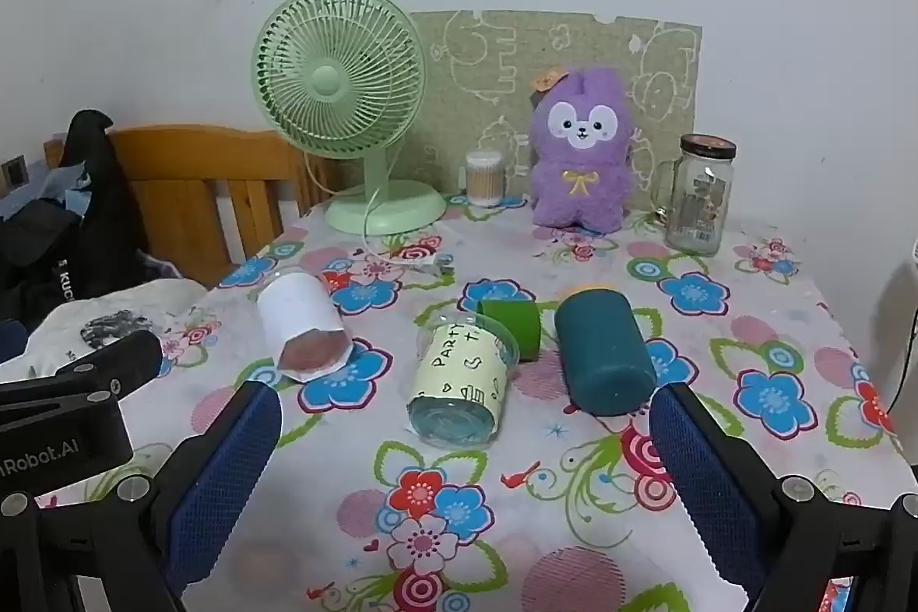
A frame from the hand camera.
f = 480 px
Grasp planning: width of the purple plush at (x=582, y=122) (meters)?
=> 0.124 meters.
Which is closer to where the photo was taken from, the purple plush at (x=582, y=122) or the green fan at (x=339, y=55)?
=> The green fan.
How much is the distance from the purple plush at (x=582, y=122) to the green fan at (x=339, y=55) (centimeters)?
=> 31.6 centimeters.
